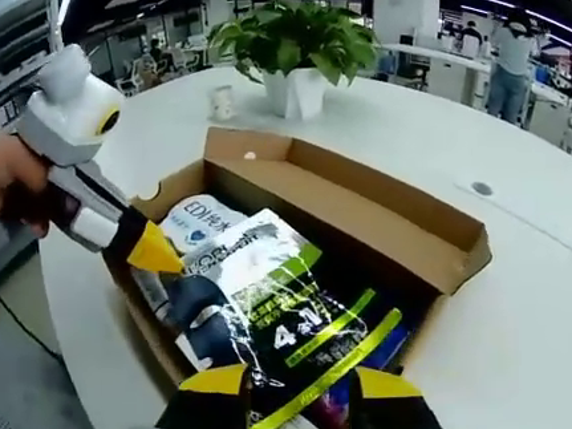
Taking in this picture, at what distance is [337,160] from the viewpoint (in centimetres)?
37.1

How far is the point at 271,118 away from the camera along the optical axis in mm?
658

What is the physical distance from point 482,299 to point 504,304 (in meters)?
0.032

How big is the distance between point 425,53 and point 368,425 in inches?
134.06

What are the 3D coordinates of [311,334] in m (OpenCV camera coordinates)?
(0.015, 0.074, 0.163)

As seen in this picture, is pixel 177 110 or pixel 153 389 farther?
pixel 177 110

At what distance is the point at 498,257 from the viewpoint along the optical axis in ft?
0.906

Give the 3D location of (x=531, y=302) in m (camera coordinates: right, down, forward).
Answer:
(0.284, 0.095, 0.217)

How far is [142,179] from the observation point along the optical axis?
48.3cm

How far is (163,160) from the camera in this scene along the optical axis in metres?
0.540

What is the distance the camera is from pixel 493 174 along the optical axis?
0.429 metres

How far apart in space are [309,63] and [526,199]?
50.8 cm

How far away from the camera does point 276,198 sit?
0.816 ft

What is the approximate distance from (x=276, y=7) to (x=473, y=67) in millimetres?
2822

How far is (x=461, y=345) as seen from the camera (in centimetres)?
20.1

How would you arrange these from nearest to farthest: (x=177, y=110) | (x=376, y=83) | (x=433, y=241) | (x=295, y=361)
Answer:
(x=295, y=361), (x=433, y=241), (x=177, y=110), (x=376, y=83)

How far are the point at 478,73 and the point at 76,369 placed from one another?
12.531 feet

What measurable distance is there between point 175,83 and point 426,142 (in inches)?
52.41

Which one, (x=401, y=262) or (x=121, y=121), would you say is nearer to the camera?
(x=401, y=262)

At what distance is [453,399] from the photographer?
16.3 centimetres

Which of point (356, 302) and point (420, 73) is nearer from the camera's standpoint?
point (356, 302)

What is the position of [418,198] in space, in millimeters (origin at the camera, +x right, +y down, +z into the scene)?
(156, -21, 303)

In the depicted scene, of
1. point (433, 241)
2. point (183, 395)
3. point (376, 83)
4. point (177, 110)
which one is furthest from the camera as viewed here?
point (376, 83)
